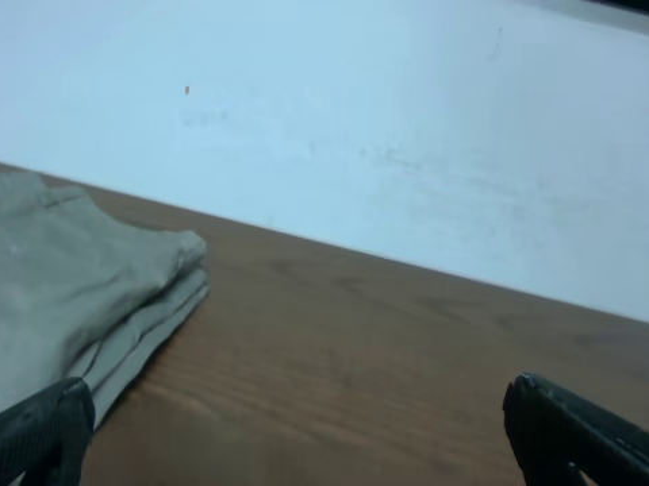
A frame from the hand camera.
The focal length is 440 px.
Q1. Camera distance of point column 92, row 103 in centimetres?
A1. 58.0 centimeters

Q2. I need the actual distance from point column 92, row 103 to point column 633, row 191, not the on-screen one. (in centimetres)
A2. 72.4 centimeters

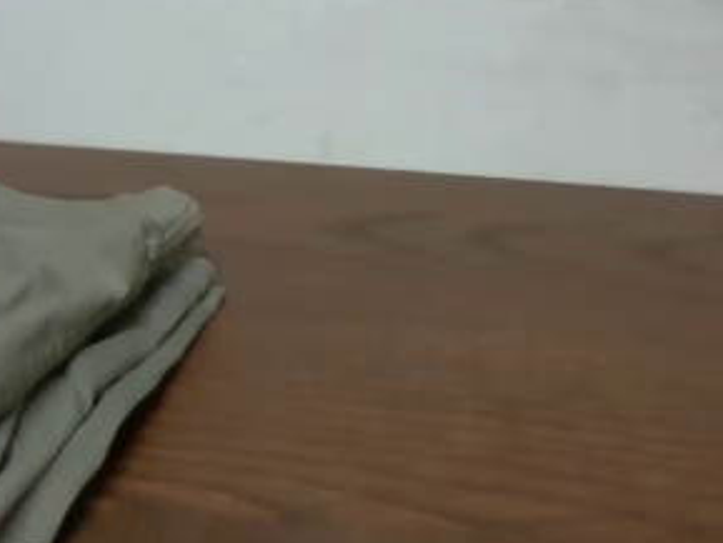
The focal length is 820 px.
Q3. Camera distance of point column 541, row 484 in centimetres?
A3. 33.5 centimeters

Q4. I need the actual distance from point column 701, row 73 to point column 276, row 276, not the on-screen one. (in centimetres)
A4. 33.0 centimeters

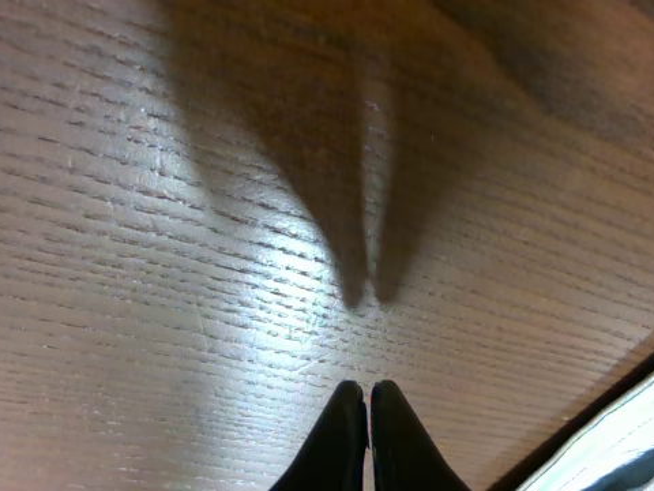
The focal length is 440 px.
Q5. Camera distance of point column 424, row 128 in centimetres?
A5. 7.7 centimeters

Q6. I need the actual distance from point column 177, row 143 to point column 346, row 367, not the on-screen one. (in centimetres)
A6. 6.9 centimeters

